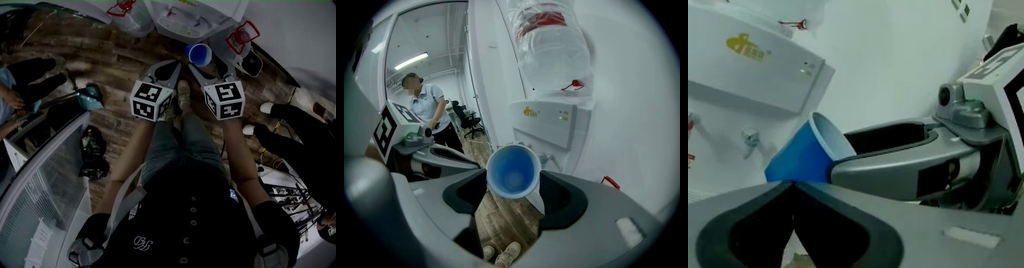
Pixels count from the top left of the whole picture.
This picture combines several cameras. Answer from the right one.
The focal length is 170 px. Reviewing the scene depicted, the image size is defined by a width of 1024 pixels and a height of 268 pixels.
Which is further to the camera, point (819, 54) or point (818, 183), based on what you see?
point (819, 54)

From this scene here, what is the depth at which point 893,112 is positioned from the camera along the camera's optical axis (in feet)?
2.86

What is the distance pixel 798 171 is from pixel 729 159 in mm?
246

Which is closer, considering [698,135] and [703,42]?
[703,42]

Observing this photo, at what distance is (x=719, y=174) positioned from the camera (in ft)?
0.93

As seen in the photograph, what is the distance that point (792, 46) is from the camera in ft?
0.66

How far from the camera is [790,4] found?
0.22 metres

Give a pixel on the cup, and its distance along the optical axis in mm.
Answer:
(806, 154), 132 mm

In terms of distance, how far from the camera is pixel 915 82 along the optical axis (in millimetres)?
851

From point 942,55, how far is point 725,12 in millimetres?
1018

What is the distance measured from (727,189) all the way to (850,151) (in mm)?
328

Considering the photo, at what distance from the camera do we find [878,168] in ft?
0.37

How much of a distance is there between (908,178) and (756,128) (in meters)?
0.26

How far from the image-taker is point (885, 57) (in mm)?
661

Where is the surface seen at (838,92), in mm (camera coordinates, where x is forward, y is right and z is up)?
(617, -61, 151)

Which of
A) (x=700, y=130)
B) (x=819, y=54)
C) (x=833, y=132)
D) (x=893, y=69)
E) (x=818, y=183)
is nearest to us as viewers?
(x=818, y=183)

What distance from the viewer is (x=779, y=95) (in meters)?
0.23

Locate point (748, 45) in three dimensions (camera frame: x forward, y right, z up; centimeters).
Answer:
(16.5, -13.1, 11.3)
